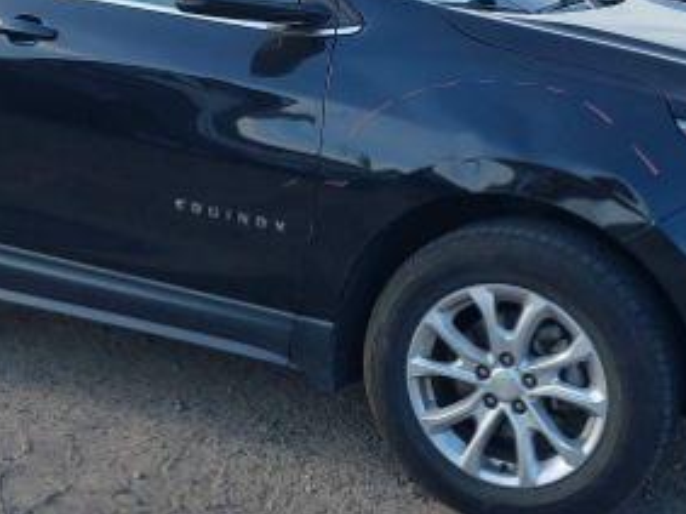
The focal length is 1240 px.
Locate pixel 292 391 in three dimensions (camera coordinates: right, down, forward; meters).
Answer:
(-0.17, 0.45, 4.16)

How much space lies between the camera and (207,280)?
11.8 feet

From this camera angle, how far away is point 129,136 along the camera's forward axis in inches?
141

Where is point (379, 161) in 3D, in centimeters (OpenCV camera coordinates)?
(10, -25, 328)

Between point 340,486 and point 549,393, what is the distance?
2.30 ft

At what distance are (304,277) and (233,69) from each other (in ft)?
2.00

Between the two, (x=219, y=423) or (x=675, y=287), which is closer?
(x=675, y=287)

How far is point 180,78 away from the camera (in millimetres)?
3484

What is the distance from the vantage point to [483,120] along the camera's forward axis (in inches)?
125

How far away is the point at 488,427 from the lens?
3.32 m

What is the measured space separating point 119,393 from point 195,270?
0.68 m

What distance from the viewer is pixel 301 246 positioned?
11.3 feet

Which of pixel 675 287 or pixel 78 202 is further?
pixel 78 202

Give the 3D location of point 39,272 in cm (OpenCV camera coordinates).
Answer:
(-95, 5, 387)

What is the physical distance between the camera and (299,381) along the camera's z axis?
4.26 meters

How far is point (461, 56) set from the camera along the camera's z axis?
10.6 ft

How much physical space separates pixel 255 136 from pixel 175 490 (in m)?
1.01

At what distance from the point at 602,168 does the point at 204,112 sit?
112 cm

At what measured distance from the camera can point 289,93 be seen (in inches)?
133

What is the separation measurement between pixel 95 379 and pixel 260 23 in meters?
1.43
